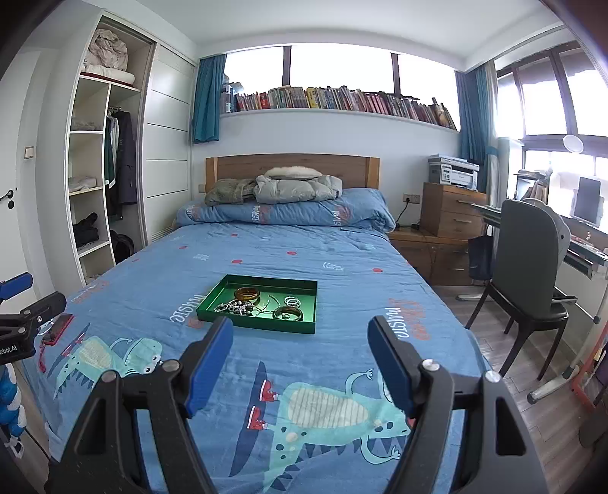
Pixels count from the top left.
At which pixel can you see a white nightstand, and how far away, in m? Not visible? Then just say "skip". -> skip
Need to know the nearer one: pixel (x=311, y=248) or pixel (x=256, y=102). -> pixel (x=311, y=248)
